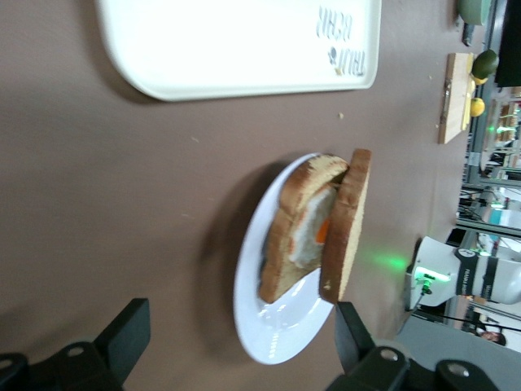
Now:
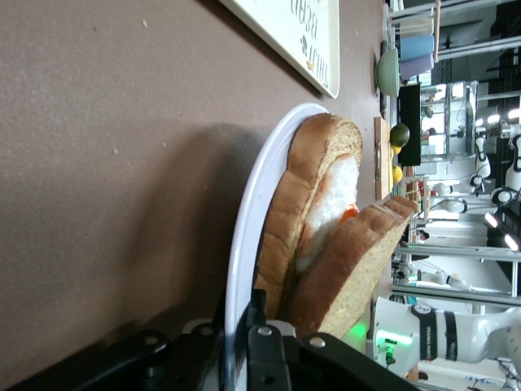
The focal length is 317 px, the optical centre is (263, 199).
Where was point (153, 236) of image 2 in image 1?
[208, 248]
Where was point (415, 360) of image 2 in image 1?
[450, 294]
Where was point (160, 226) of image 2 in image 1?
[211, 241]
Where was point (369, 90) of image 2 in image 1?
[443, 26]
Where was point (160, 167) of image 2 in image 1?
[210, 212]
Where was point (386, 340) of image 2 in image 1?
[424, 275]
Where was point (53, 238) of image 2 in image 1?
[164, 261]
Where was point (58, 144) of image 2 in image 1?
[161, 223]
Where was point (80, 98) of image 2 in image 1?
[168, 198]
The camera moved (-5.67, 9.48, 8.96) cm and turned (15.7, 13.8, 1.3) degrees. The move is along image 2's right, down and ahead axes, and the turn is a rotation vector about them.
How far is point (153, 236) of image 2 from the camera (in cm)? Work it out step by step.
In image 1: (208, 248)
Lens distortion: small
Without the rotation = (208, 248) rotated by (-15.7, -13.8, -1.3) degrees = (117, 354)
Parallax in y = 354 - 236 = 118 px
Pixels from centre = 354 - 199 = 155 px
Depth = (focal length · move down - pixels from centre · move ahead) / parallax = (317 · 9.48 - 155 · 8.96) / 118 = (3005.16 - 1388.8) / 118 = 1616.36 / 118 = 13.7 cm
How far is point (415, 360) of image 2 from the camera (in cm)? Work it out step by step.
In image 1: (450, 294)
Lens distortion: small
Without the rotation = (450, 294) rotated by (-15.7, -13.8, -1.3) degrees = (377, 379)
Parallax in x = 377 - 415 = -38 px
Pixels from centre = 377 - 263 = 114 px
Depth = (focal length · move right - pixels from centre · move ahead) / parallax = (317 · (-5.67) - 114 · 8.96) / (-38) = (-1797.39 - 1021.44) / (-38) = -2818.83 / (-38) = 74.2 cm
